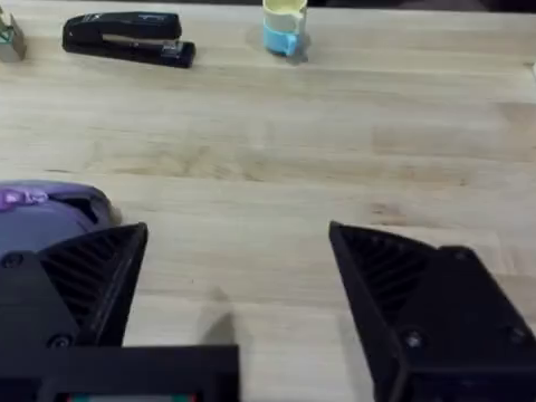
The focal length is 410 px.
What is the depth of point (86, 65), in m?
0.56
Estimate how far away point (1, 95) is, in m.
0.54
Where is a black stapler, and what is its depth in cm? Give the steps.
Pixel: (134, 37)
Opposite edges: (65, 25), (192, 42)
Apparent span = √((192 - 65)² + (42 - 25)²) = 128 px
True span ≈ 17.1 cm
Depth = focal length · true span / apparent span = 410 · 17.1 / 128 = 54.8 cm
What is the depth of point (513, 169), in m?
0.46
